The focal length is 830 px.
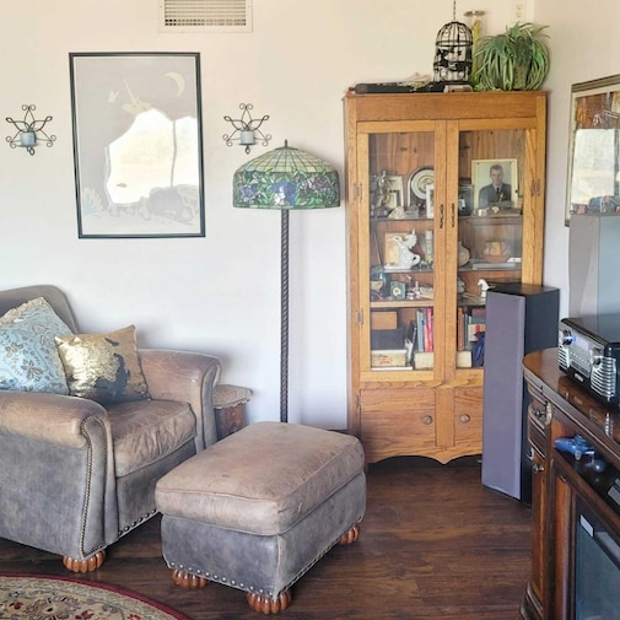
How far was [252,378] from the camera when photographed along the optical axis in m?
4.23

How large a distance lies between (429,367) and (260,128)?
141cm

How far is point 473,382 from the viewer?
3856mm

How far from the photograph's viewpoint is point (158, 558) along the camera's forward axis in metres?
3.05

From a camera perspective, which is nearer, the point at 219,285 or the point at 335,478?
the point at 335,478

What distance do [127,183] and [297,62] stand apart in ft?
3.33

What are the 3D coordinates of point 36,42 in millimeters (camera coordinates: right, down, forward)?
(-1303, -1273, 3901)

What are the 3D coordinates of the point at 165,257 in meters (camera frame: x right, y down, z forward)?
(-0.72, -0.26, 4.11)

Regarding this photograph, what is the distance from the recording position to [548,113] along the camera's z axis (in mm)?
3761

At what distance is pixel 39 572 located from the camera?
292 centimetres

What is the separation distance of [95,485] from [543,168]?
7.69ft

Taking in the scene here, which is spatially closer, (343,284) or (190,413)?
(190,413)

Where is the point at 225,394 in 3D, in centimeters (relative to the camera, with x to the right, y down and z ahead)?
(-40, 40, 386)

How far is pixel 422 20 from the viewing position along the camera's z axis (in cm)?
398

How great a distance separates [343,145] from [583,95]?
116 centimetres

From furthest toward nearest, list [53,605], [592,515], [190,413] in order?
[190,413]
[53,605]
[592,515]

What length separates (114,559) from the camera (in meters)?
3.04

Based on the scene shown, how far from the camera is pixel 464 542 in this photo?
10.3 ft

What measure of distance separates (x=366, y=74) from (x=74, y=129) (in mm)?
1438

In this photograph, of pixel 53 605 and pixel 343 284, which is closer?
pixel 53 605

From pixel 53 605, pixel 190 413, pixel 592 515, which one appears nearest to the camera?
pixel 592 515

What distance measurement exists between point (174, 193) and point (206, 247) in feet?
1.01

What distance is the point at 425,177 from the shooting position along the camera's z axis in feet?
12.3
